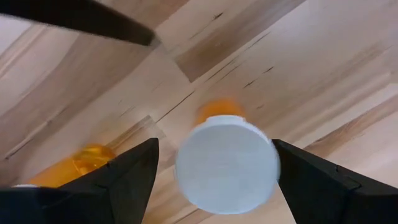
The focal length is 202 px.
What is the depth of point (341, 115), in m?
0.148
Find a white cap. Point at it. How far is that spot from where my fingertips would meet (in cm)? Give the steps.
Where the fingertips would meet: at (219, 148), depth: about 11.0 cm
White cap: at (225, 163), depth: about 9.0 cm
Ahead = object depth - fingertip depth = 9.0 - 11.0 = -2.0 cm
Right of the fingertips: about 0.1 cm
Down from the fingertips: about 0.3 cm
Straight-line distance = sqrt(ahead^2 + right^2 + down^2) = sqrt((-2.0)^2 + 0.1^2 + 0.3^2) = 2.0 cm
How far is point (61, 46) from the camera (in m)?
0.148
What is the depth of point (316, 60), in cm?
13.9
